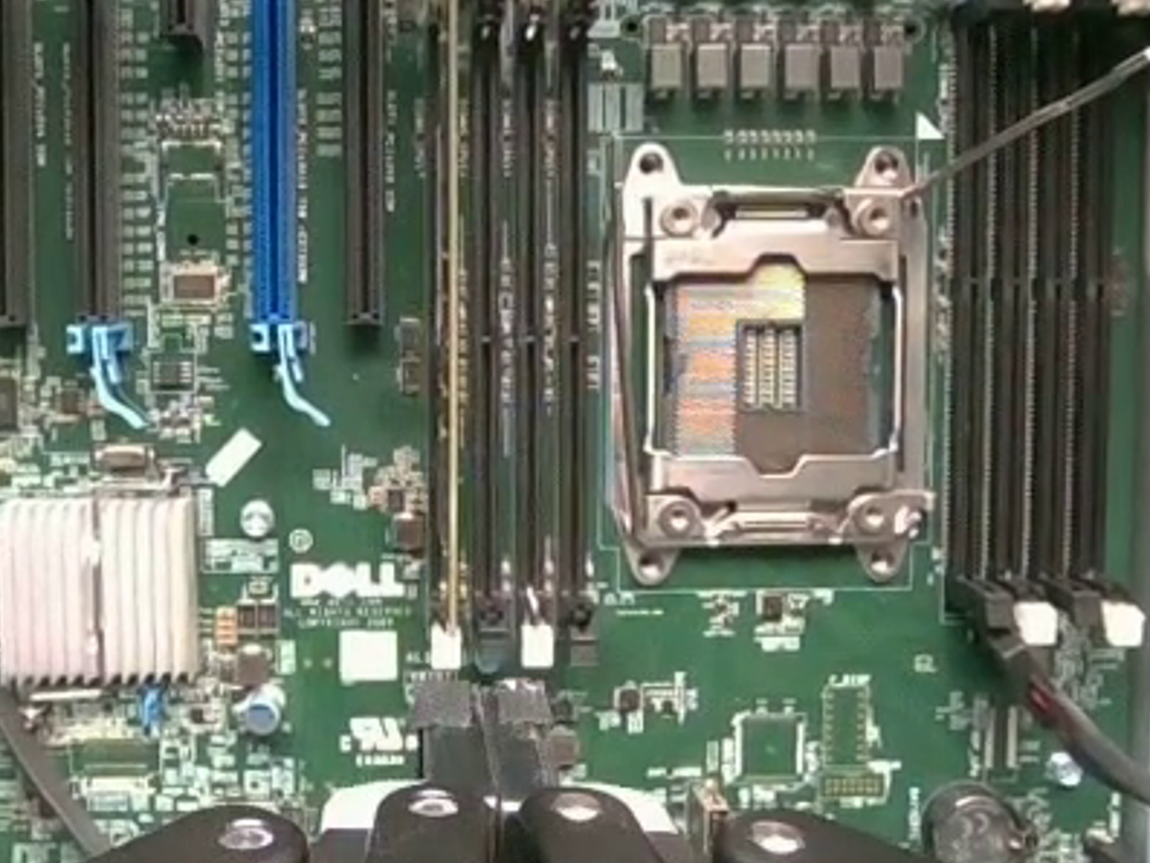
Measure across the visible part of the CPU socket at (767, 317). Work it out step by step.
Actual size ≈ 8.3 cm
Endpoints: (766, 188), (770, 544)
Size in the image = sqrt((770 - 766)^2 + (544 - 188)^2) = 356 px
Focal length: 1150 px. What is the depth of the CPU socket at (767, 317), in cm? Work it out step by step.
Depth = focal length * actual size / size in the image = 1150 * 8.3 / 356 = 26.8 cm
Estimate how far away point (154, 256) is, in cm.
26.6
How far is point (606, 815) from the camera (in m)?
0.110
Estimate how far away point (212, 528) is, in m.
0.268
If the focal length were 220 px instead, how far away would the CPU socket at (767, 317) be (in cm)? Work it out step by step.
Depth = focal length * actual size / size in the image = 220 * 8.3 / 356 = 5.1 cm
